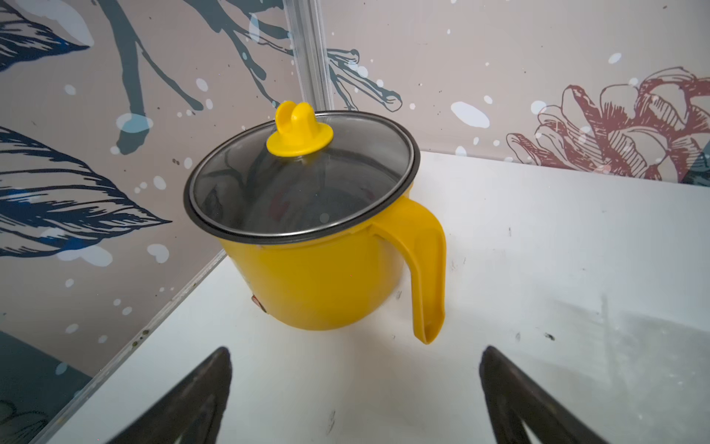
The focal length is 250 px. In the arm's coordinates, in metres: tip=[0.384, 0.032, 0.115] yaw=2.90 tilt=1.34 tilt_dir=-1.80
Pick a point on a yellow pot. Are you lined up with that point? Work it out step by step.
Yellow pot: pixel (319, 277)
Spot straight below the gripper: (367, 432)
Offset right in the image ≈ -0.023 m
Offset up in the image ≈ 0.056 m
Image right, in the arm's axes = (cos(yaw), sin(yaw)) = (cos(2.90), sin(2.90)) = (-0.971, 0.239)
Image up, in the arm's axes = (-sin(yaw), cos(yaw)) = (-0.239, -0.971)
Move = offset right × image right + offset up × image up = -0.023 × (-0.971, 0.239) + 0.056 × (-0.239, -0.971) = (0.009, -0.060) m
Goal = tip + move = (0.384, 0.032) + (0.009, -0.060) = (0.393, -0.028) m
Distance to move = √(0.009² + (-0.060)²) = 0.061 m
Lined up (within 0.02 m)? 0.061 ≥ 0.02, so no
